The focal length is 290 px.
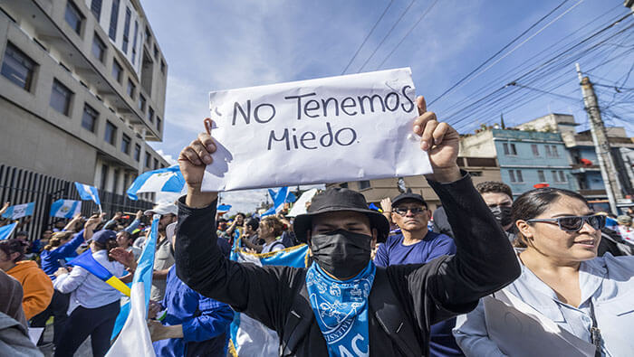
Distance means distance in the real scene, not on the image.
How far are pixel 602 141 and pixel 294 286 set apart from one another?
22.9 meters

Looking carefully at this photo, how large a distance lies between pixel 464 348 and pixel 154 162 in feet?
131

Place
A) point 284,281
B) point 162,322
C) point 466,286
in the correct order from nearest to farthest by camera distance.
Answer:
point 466,286, point 284,281, point 162,322

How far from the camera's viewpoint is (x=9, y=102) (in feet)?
43.9

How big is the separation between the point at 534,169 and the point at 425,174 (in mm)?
35583

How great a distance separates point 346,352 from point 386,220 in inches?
31.5

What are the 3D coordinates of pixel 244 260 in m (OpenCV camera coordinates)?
(-0.91, 1.03, 3.62)

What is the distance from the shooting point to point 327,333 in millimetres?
1463

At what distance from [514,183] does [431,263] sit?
3307 centimetres

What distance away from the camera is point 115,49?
23391 mm

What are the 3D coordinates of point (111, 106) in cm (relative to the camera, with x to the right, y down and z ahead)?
(-1807, -638, 2555)

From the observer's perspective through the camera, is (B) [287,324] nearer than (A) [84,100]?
Yes

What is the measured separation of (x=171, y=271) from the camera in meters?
2.96

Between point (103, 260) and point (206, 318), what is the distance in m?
2.47

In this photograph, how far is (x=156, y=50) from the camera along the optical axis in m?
33.8

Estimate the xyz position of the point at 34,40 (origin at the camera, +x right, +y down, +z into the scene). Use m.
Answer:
(-16.05, -7.88, 16.50)

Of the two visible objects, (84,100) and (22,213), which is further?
(84,100)

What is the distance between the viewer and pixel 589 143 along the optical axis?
31.7 m

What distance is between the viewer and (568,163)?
102ft

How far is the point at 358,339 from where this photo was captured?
1423mm

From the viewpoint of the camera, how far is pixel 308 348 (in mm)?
1451

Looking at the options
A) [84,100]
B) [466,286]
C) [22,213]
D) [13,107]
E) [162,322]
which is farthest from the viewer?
[84,100]

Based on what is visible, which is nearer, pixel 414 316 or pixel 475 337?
pixel 414 316
